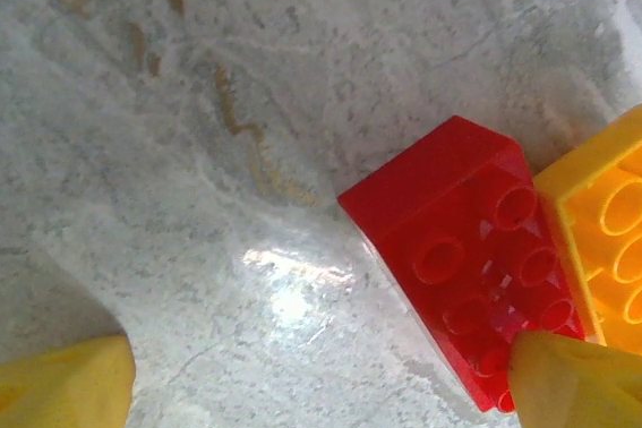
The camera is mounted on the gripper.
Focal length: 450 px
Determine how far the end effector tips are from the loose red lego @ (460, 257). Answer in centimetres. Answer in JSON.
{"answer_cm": 3.6}
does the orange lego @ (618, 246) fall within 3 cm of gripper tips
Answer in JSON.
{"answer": false}
